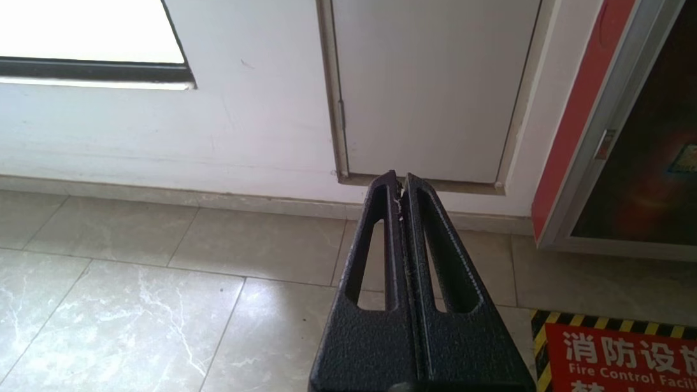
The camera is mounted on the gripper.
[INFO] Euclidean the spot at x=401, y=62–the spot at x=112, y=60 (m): 0.92
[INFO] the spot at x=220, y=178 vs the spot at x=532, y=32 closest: spot at x=532, y=32
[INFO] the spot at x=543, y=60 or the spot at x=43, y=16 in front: spot at x=543, y=60
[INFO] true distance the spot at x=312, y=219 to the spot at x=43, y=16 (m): 1.04
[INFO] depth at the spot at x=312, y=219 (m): 1.58
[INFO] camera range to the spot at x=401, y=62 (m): 1.14
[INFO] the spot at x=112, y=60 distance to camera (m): 1.36
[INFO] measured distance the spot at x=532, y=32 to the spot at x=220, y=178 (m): 1.12
